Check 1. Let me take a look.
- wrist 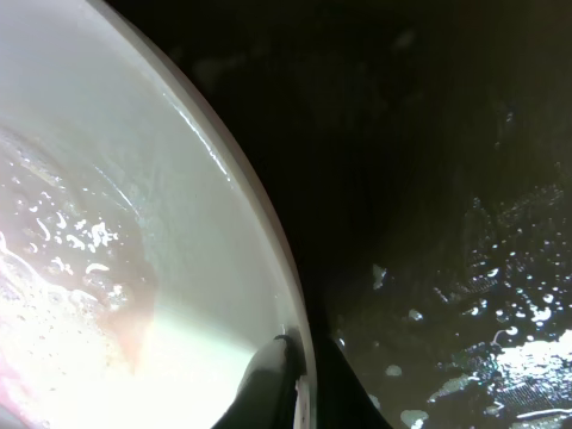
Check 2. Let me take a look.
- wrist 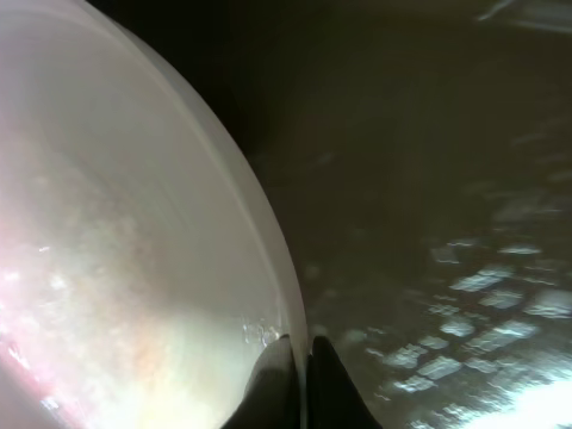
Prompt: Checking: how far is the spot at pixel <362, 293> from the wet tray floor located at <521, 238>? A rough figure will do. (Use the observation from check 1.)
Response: 3cm

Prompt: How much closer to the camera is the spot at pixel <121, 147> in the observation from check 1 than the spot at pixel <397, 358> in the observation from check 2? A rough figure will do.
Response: 7cm

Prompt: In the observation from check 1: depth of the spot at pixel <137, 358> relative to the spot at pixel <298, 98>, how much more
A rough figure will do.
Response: 4cm

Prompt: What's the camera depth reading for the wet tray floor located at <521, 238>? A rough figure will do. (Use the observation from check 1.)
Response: 7cm

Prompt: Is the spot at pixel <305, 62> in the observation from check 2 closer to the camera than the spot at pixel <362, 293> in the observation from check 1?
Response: nope

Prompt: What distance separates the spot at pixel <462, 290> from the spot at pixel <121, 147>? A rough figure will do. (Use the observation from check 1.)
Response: 8cm

